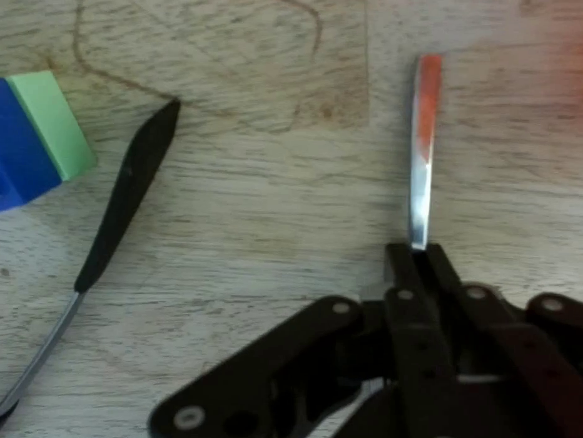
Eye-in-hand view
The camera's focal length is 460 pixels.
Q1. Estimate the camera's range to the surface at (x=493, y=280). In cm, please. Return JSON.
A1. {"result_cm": 16.6}

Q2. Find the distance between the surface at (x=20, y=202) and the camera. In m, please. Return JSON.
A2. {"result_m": 0.126}

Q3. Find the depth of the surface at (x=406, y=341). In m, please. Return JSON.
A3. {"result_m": 0.096}

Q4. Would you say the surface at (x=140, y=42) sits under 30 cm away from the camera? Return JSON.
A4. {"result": true}

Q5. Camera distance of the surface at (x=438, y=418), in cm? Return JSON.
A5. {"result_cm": 7.2}

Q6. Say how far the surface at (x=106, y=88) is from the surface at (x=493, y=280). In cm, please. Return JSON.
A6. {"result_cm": 14.9}

